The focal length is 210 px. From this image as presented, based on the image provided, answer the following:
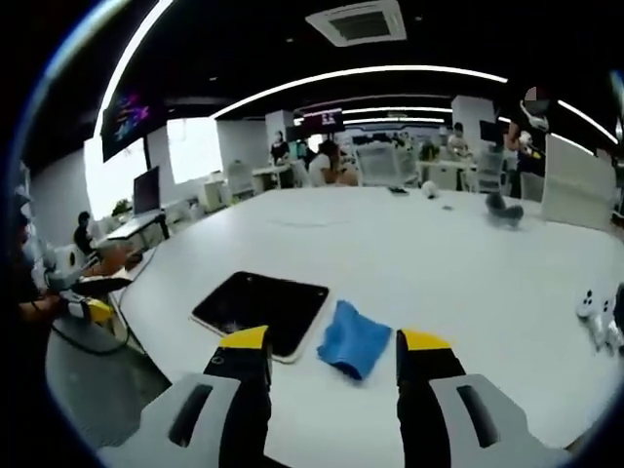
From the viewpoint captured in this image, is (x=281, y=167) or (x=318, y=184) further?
(x=281, y=167)

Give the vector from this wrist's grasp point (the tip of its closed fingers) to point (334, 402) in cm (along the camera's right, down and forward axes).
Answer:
(0.0, 12.4, 4.7)

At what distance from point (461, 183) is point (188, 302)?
10.258 ft

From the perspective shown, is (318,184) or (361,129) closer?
(318,184)

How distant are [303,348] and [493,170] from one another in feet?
10.724

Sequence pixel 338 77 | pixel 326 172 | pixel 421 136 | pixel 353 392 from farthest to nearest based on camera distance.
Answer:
1. pixel 421 136
2. pixel 338 77
3. pixel 326 172
4. pixel 353 392

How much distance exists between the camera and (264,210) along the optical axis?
935mm

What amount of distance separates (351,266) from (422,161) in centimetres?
293.7

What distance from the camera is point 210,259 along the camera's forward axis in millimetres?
519

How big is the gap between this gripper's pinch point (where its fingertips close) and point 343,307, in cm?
16.1

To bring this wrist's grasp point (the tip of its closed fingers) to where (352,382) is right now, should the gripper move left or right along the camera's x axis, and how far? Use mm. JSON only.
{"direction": "right", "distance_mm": 21}

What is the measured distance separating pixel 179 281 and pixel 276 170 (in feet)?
12.329

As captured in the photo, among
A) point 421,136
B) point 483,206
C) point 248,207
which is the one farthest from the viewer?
point 421,136

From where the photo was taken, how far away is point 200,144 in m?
4.516

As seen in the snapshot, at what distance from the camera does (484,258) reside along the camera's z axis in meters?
0.377

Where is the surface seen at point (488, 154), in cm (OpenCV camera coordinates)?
(243.4, -125.4, 213.9)

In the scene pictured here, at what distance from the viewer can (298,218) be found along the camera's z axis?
75.3cm

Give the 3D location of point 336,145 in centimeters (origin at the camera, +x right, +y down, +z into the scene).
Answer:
(16.0, -120.8, 247.6)

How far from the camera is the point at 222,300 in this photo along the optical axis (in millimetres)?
346

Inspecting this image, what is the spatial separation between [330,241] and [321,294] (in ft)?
0.742

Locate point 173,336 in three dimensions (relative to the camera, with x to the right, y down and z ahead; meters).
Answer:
(-0.266, 0.172, 0.259)

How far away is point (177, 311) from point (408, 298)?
0.437 m

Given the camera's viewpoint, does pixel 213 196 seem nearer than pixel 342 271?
No

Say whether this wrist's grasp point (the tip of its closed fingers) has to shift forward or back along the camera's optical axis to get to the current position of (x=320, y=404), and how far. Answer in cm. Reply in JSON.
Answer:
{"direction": "forward", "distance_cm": 4.6}

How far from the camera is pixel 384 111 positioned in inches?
200.20

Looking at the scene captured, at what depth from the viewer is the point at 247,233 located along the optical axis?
672mm

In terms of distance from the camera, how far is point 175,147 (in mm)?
3922
